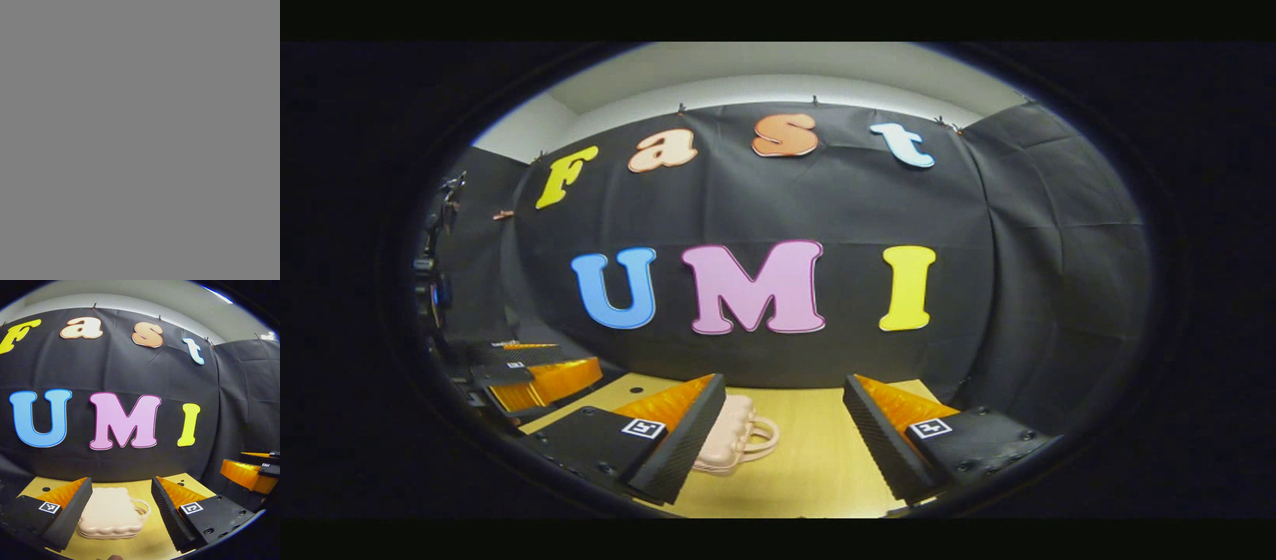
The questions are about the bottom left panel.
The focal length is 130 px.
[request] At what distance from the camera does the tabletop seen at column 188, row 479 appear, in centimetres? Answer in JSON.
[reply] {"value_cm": 78.8}
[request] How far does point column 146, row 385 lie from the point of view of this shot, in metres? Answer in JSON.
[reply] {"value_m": 0.598}
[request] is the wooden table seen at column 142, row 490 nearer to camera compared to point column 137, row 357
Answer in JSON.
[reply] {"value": false}
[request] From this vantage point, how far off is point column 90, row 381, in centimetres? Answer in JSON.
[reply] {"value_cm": 50.1}
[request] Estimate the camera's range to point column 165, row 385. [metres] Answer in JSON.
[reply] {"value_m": 0.638}
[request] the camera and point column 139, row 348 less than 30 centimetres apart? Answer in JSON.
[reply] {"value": false}
